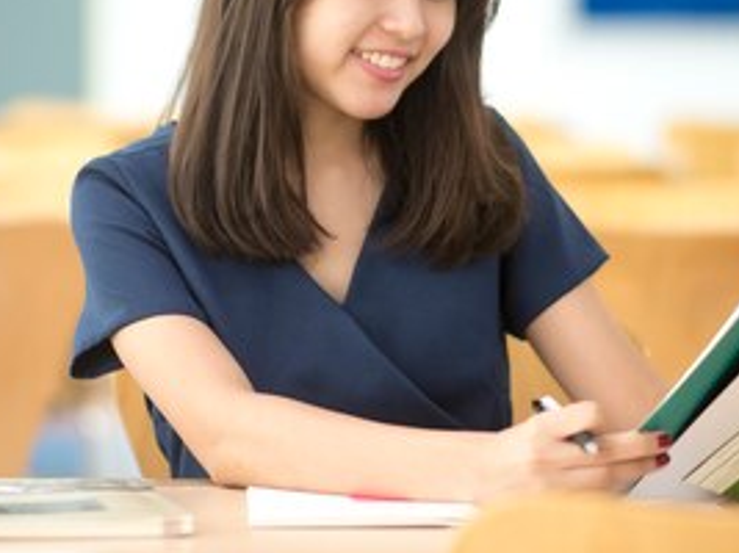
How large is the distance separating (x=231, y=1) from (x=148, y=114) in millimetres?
8545

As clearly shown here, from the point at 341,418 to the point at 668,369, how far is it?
5.08 ft

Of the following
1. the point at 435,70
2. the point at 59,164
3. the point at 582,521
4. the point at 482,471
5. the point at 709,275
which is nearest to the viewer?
the point at 582,521

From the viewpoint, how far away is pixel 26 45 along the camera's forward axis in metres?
11.2

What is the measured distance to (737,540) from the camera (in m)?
1.30

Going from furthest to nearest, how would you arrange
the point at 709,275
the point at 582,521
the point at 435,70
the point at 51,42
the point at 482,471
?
the point at 51,42
the point at 709,275
the point at 435,70
the point at 482,471
the point at 582,521

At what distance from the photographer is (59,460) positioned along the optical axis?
6.46 metres

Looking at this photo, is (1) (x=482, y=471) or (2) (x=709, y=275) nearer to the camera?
(1) (x=482, y=471)

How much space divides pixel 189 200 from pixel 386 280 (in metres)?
0.21

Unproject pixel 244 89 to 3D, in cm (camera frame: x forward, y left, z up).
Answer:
(231, 11, 17)

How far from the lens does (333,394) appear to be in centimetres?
232

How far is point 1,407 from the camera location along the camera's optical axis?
3.83 meters

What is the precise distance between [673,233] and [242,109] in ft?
4.67

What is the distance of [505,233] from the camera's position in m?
2.39

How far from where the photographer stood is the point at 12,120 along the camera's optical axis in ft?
30.0

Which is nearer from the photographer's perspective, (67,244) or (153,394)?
(153,394)

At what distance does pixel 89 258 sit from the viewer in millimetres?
2242

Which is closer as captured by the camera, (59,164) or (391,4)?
(391,4)

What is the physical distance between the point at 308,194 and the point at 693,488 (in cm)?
52

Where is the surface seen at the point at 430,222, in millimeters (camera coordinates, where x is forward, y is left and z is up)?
(2350, -55, 49)

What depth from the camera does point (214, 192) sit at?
7.48 feet

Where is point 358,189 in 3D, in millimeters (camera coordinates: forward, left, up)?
(2394, 10, 81)

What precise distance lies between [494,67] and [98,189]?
897 cm
